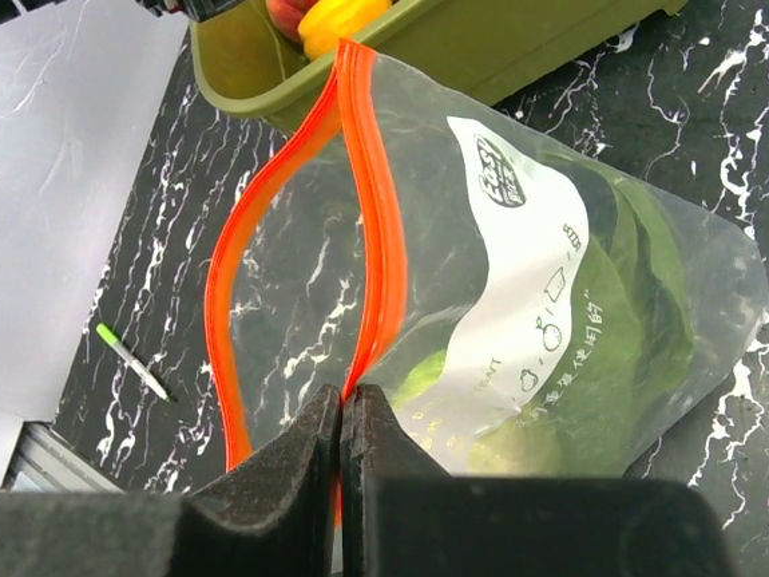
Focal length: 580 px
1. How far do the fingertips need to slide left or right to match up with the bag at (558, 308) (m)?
Right 0.067 m
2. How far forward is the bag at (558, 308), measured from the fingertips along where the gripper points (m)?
About 0.039 m
